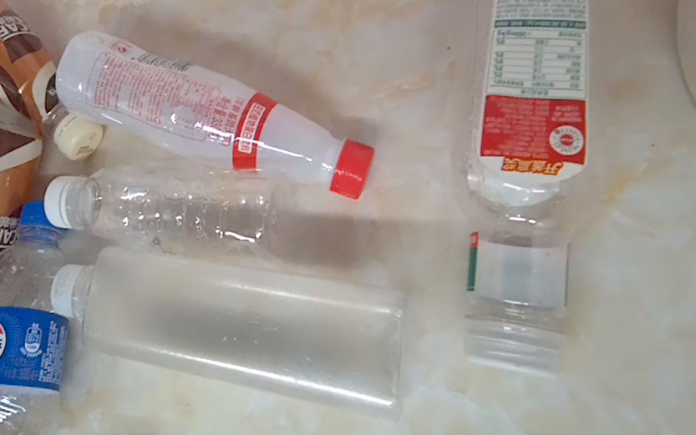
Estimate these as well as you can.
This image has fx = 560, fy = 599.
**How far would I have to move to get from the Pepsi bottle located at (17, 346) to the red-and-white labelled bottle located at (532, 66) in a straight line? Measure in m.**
0.307 meters

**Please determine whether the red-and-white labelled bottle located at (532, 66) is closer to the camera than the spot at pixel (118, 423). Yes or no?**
yes

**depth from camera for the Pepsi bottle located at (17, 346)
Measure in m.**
0.299 meters

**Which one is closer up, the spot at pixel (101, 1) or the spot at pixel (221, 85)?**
the spot at pixel (221, 85)

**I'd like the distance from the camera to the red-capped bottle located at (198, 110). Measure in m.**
0.314 meters

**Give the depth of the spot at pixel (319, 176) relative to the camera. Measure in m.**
0.325 meters

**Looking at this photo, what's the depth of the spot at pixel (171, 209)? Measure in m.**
0.332 meters

